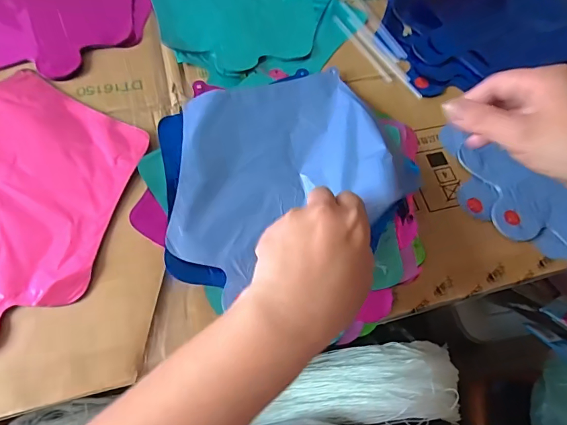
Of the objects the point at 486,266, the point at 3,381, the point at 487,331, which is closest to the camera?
the point at 3,381

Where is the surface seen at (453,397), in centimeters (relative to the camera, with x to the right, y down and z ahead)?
(21.0, 22.9, 48.3)

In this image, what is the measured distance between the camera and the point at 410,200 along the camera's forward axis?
0.364 m

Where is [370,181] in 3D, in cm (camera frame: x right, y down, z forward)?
(7.3, -2.6, 32.9)

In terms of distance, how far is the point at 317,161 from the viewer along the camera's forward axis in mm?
368

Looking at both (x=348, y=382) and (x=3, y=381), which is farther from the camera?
(x=348, y=382)

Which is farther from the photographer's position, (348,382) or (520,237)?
(348,382)

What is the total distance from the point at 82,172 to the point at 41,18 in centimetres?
22.6

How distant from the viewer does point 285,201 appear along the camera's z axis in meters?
0.352

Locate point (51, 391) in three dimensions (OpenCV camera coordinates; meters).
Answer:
(-0.161, 0.124, 0.272)

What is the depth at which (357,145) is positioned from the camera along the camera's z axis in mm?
361

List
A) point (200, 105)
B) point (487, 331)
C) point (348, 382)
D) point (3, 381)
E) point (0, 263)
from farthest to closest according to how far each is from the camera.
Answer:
point (487, 331)
point (348, 382)
point (200, 105)
point (0, 263)
point (3, 381)

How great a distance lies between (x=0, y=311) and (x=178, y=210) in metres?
0.149

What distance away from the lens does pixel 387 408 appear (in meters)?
0.457

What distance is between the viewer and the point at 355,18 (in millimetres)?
481

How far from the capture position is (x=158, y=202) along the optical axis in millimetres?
340

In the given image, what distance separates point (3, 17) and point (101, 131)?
0.208 metres

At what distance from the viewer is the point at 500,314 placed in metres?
0.707

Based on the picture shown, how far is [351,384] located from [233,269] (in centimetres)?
25.8

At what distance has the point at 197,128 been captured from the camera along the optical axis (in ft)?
1.204

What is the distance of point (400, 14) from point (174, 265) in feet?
1.363

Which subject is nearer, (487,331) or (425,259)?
(425,259)

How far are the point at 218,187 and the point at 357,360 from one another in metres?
0.302
